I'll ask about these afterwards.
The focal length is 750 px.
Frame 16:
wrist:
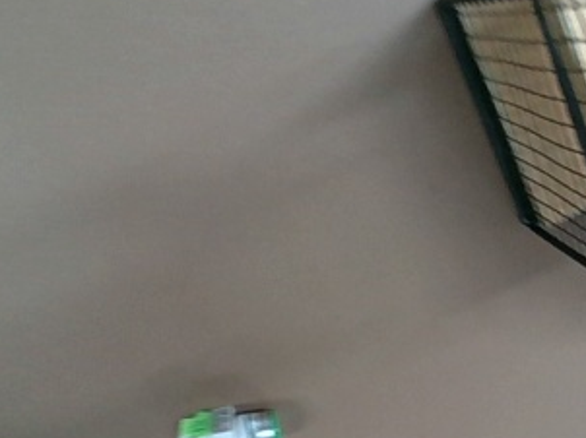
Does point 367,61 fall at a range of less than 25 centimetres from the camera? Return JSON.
{"value": false}

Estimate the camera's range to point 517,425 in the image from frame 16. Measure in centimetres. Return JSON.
{"value_cm": 52.5}

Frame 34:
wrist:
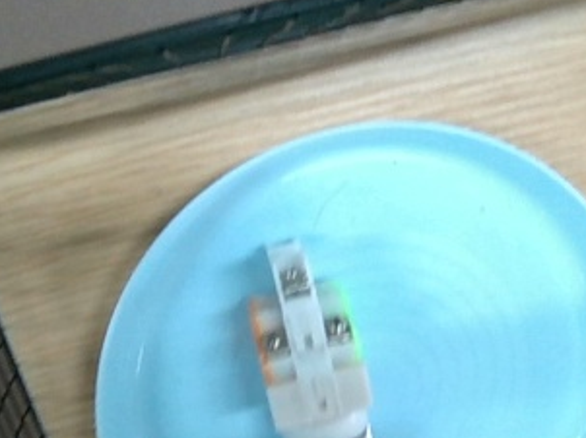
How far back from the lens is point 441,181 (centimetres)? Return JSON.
{"value_cm": 24.7}

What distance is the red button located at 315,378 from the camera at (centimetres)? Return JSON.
{"value_cm": 21.7}

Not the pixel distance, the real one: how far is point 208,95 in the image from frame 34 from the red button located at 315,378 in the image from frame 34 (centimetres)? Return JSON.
{"value_cm": 9.2}

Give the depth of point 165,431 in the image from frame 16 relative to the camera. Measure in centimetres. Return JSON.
{"value_cm": 51.0}

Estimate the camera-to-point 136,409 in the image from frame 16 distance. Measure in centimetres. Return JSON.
{"value_cm": 50.5}

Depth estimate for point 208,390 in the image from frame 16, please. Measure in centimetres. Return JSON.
{"value_cm": 50.5}

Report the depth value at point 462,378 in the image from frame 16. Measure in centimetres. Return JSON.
{"value_cm": 51.3}

